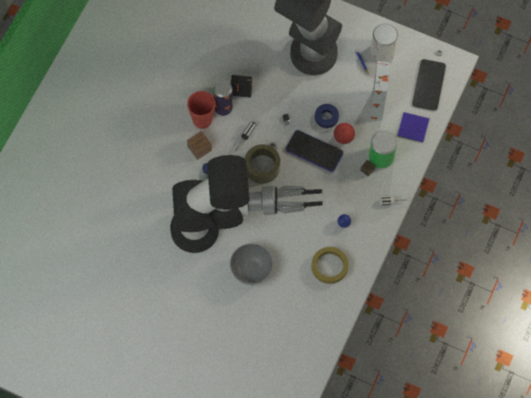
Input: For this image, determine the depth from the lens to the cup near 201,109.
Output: around 4.64 m
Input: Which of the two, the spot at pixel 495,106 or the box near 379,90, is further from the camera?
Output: the spot at pixel 495,106
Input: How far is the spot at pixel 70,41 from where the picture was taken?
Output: around 4.74 m
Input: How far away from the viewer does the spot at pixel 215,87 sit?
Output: around 4.54 m
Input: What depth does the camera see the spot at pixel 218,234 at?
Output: around 4.50 m
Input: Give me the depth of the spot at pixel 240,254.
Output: around 4.46 m
